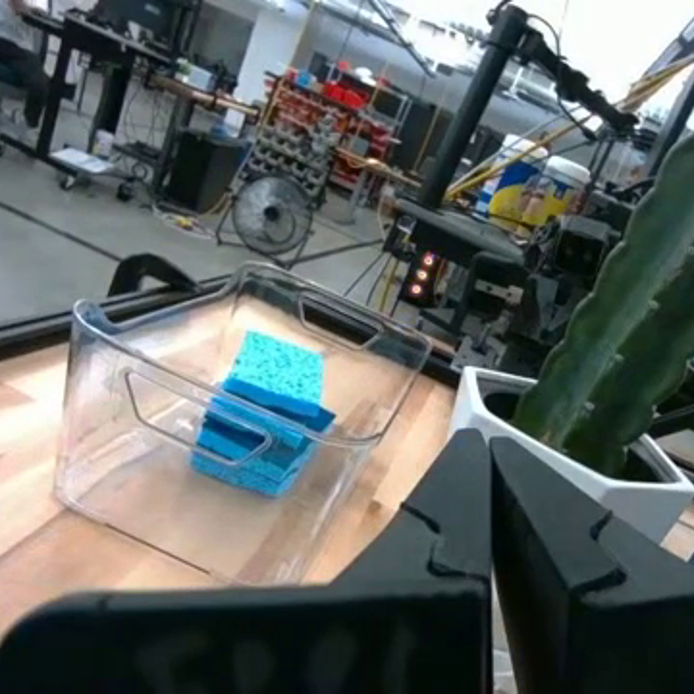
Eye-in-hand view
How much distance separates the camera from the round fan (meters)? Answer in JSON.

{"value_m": 3.16}

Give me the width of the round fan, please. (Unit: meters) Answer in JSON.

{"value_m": 0.39}

